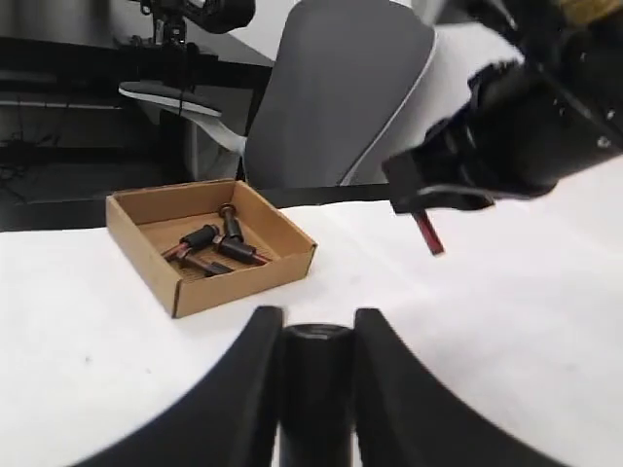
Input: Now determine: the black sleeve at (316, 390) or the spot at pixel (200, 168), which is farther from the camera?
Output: spot at pixel (200, 168)
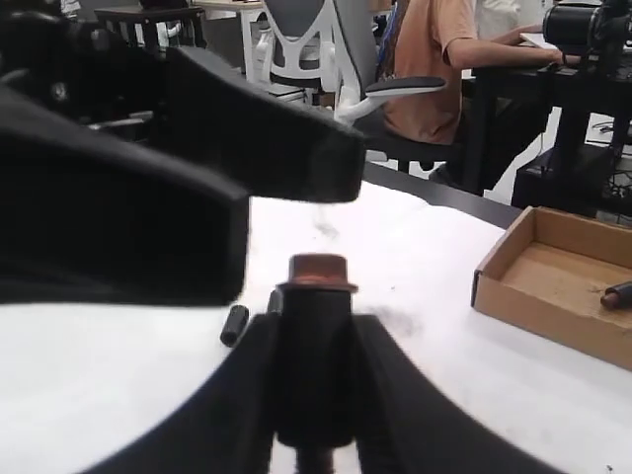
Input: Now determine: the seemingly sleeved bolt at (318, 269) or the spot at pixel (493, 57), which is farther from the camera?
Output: spot at pixel (493, 57)
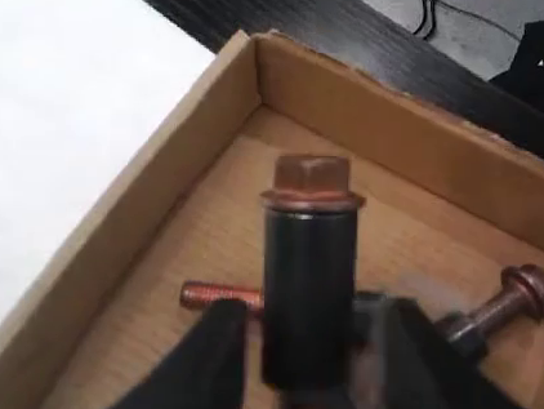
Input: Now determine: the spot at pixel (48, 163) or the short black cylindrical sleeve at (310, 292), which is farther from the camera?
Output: spot at pixel (48, 163)
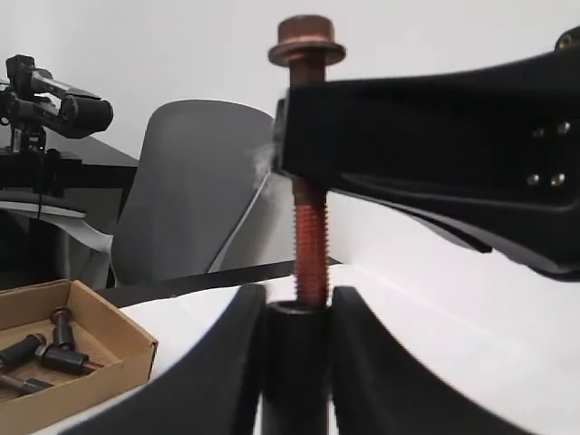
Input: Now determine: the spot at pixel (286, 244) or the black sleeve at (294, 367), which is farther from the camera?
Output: spot at pixel (286, 244)
